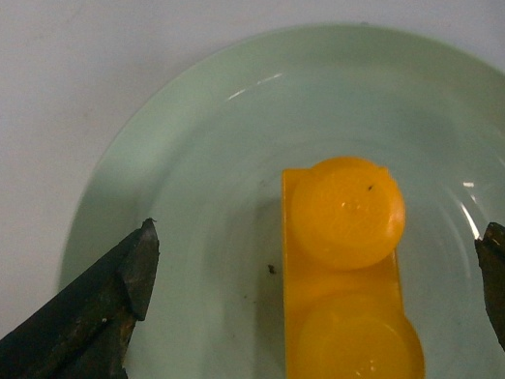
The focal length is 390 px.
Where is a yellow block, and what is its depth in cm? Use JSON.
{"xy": [345, 274], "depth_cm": 9.3}
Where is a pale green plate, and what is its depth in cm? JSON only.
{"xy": [206, 136], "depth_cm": 15.2}
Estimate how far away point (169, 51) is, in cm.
17.5
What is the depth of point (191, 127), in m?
0.151
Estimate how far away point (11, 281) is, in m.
0.144
